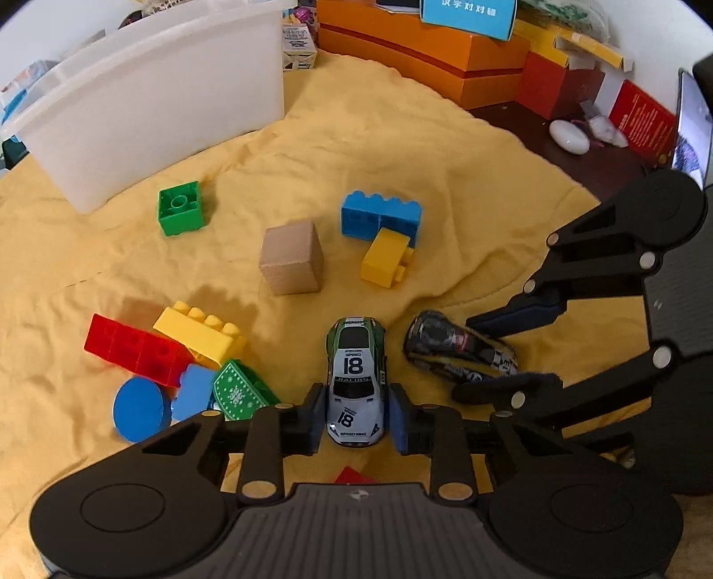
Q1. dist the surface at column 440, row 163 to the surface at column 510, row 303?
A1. 0.149 m

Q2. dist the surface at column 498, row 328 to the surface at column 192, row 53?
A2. 0.295 m

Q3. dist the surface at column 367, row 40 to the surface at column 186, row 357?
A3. 0.461 m

